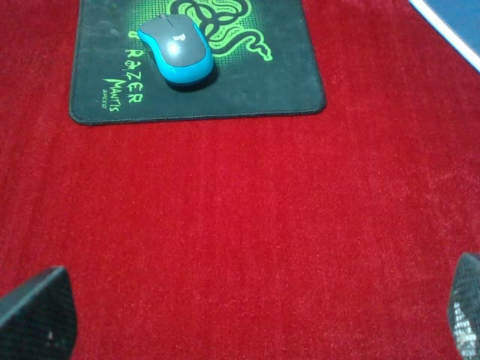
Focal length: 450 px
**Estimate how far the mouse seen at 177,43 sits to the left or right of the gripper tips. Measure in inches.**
2.5 in to the left

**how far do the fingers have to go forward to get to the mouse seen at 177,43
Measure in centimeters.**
34.5 cm

